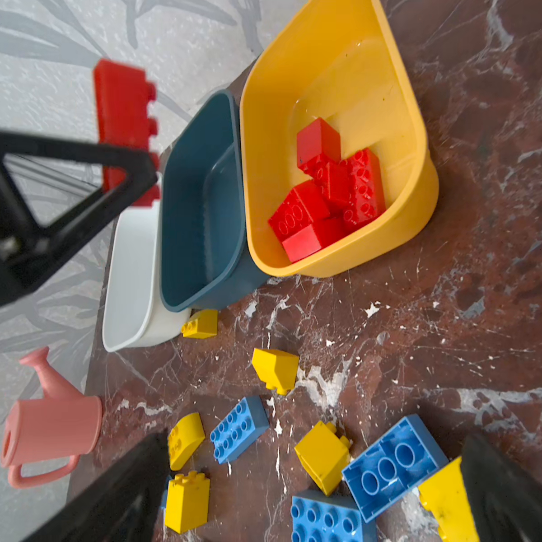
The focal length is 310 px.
[request] Compared with the blue lego at (326, 518), does the studded blue brick at (245, 424) have more room between it and the photo's bottom edge?
(A) yes
(B) no
[reply] A
[request] If the image is covered over from the top downward, is the blue lego at (326, 518) hidden before the studded blue brick at (245, 424)?
(A) yes
(B) no
[reply] B
[request] After giving the photo a quarter turn to the left, is the gripper below or above the yellow brick at (443, 490)?
(A) below
(B) above
[reply] A
[request] Which image direction, right or left, takes a centred tool away from the yellow brick at (443, 490)?
(A) left
(B) right
[reply] A
